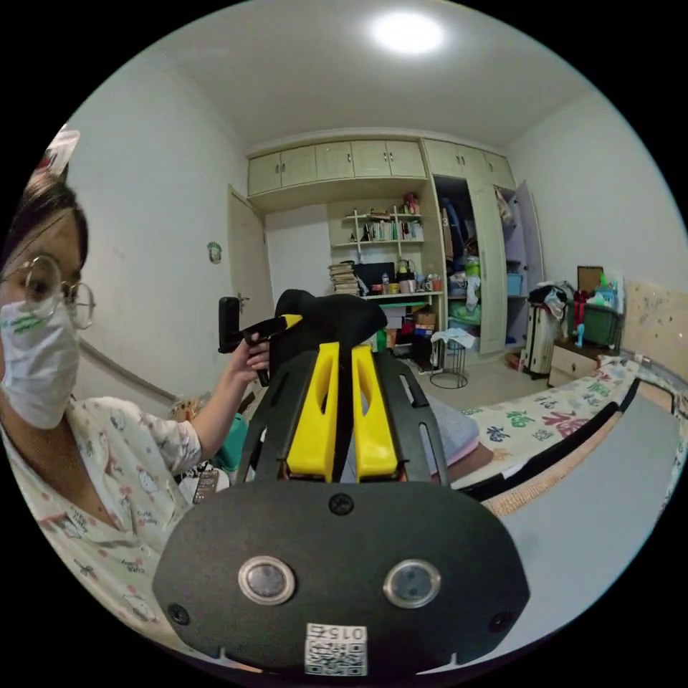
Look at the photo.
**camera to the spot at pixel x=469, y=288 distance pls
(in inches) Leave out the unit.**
81.9

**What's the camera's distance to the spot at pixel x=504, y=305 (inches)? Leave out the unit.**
81.3

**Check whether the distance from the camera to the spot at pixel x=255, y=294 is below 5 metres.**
yes

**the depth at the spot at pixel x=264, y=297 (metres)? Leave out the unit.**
2.518

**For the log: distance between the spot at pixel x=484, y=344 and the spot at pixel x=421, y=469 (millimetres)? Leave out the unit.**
2790

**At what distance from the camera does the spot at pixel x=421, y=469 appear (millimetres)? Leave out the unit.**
57

